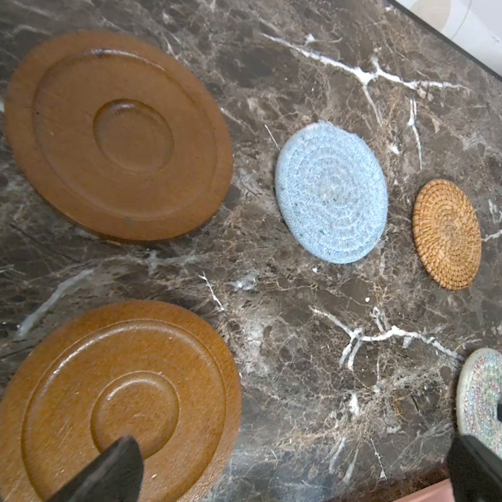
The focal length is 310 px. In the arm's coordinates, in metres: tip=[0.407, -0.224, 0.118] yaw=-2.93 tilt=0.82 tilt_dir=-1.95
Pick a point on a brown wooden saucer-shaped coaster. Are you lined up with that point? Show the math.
Brown wooden saucer-shaped coaster: at (116, 414)
Where the gripper would land if lowered straight down: (207, 402)
Error right in the image ≈ -0.044 m
Error up in the image ≈ -0.002 m
Image right, in the arm's axes = (cos(yaw), sin(yaw)) = (cos(-2.93), sin(-2.93)) = (-0.978, -0.210)
Image up, in the arm's axes = (-sin(yaw), cos(yaw)) = (0.210, -0.978)
Move = error right × image right + error up × image up = -0.044 × (-0.978, -0.210) + (-0.002) × (0.210, -0.978) = (0.043, 0.011) m
New position = tip + move = (0.407, -0.224) + (0.043, 0.011) = (0.450, -0.213) m
Distance to move = √(0.043² + 0.011²) = 0.044 m
Lined up (within 0.02 m)? 0.044 ≥ 0.02, so no
